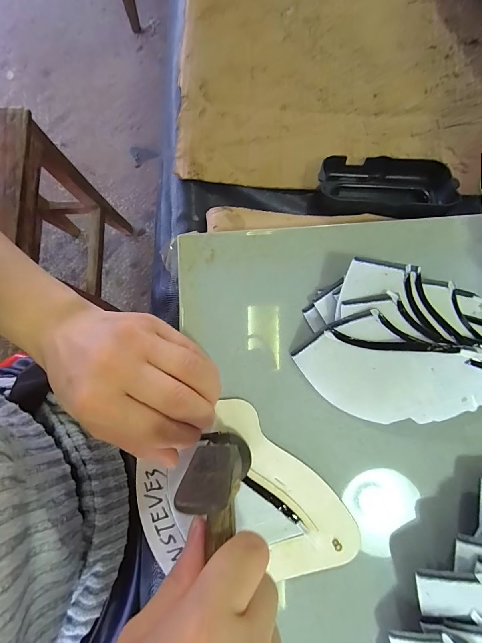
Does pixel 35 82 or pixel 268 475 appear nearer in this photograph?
pixel 268 475

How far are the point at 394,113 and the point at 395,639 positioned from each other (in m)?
0.406

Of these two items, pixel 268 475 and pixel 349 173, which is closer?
pixel 268 475

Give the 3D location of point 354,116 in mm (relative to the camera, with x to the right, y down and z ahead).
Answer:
(109, -197, 291)

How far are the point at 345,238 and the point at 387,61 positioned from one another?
0.217 m

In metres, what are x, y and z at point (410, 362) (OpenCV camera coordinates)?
(0.103, 0.025, 0.184)

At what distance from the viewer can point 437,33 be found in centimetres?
30.2

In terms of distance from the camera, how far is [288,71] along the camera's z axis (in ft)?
0.968

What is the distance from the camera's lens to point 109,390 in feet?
0.523

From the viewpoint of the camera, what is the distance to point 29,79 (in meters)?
1.142

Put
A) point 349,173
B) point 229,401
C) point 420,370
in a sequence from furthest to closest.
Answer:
point 349,173, point 229,401, point 420,370

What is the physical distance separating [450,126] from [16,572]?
1.522 ft

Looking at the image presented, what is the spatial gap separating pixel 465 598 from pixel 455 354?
13.4 centimetres

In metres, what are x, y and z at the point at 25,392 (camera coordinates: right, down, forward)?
(-0.211, 0.070, 0.297)

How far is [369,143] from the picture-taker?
0.938 feet

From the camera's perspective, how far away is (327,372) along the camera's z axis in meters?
0.205

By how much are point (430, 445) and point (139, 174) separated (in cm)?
115.7

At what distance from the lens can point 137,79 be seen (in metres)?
1.088

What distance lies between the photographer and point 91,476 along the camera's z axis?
0.956ft

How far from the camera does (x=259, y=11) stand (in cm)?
30.7

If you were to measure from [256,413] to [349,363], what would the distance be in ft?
0.234

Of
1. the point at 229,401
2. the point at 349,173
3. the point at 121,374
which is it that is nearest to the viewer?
the point at 121,374

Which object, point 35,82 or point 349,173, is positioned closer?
point 349,173
